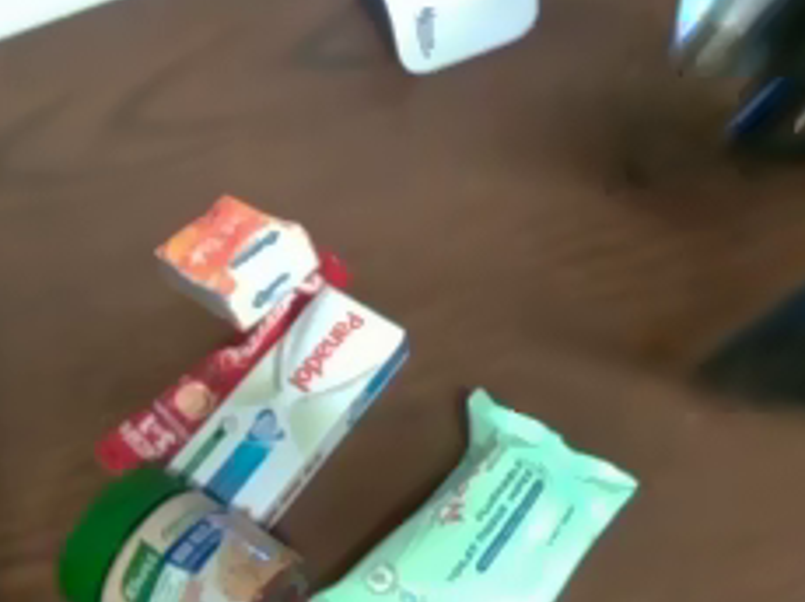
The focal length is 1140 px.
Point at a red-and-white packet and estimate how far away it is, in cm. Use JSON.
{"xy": [148, 435], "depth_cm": 54.3}
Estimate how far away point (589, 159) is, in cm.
62.4
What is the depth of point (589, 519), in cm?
49.7
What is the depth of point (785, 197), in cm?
60.1
